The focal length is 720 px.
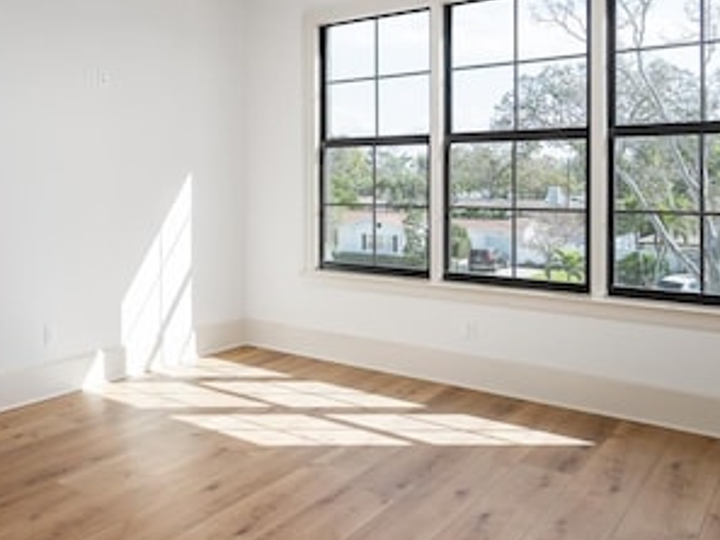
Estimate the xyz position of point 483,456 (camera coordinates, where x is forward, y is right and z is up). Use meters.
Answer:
(3.71, 0.53, -0.86)

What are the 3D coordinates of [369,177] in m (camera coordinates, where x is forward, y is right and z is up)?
(5.19, 0.03, 0.66)

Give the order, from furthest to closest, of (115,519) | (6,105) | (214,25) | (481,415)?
(214,25) → (481,415) → (6,105) → (115,519)

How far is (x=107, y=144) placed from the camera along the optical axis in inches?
170

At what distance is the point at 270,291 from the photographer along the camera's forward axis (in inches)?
219

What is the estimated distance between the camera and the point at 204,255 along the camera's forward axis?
5.23 m

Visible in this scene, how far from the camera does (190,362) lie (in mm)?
5062

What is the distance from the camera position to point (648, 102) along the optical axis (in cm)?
426

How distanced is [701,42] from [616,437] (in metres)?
2.07

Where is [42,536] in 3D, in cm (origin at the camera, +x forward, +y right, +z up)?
(254, -115, -97)

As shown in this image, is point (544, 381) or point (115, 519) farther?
point (544, 381)

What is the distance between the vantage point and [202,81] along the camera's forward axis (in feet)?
16.6

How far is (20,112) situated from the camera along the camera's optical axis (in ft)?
12.2

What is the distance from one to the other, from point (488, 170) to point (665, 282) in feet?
3.69

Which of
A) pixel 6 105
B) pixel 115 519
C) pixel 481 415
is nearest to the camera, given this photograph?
pixel 115 519

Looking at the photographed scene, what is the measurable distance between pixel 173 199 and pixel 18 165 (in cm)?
130

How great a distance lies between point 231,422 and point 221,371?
101 cm

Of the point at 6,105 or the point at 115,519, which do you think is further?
the point at 6,105

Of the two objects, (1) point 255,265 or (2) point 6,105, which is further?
(1) point 255,265

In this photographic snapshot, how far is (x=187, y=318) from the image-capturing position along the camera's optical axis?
16.7ft

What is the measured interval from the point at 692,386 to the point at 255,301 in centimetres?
283

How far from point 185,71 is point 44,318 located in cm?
203

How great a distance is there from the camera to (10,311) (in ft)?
12.4
